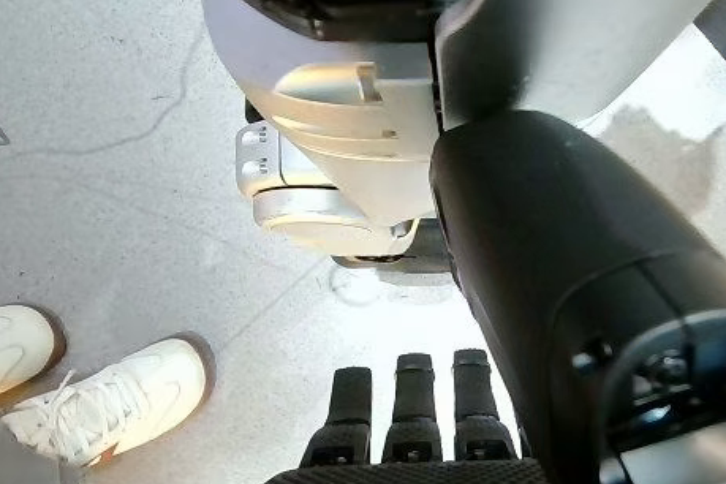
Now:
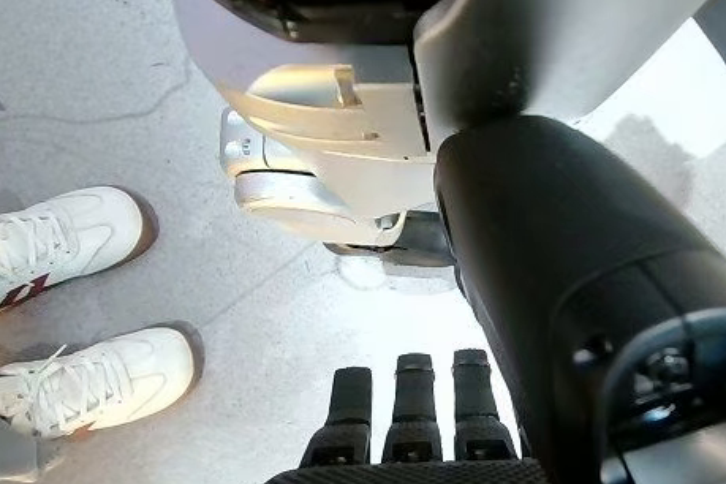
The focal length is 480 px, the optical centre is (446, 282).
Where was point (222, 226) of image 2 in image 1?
[231, 250]
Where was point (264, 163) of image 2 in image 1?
[281, 180]
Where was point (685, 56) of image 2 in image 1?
[673, 44]
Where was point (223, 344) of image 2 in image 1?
[241, 366]
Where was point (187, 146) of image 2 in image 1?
[191, 174]
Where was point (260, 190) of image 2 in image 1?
[277, 207]
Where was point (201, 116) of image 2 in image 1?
[205, 144]
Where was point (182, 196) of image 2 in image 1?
[190, 224]
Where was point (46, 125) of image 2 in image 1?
[52, 166]
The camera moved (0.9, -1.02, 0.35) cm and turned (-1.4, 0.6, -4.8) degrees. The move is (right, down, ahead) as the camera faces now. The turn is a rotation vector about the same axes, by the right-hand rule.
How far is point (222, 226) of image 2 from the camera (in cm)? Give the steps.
Same point in image 1: (231, 250)
Lens distortion: small
Corrected for the turn = (231, 250) rotated by (1.4, -0.6, 4.8) degrees = (228, 220)
Parallax in x = 228 - 222 = 6 px, too small to triangulate
Depth by eye ≈ 74.0 cm
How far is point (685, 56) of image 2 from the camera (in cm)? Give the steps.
Same point in image 1: (673, 44)
Lens distortion: small
Corrected for the turn = (673, 44) rotated by (1.4, -0.6, 4.8) degrees = (689, 50)
Parallax in y = 50 - 56 = -6 px, too small to triangulate
Depth by eye ≈ 80.4 cm
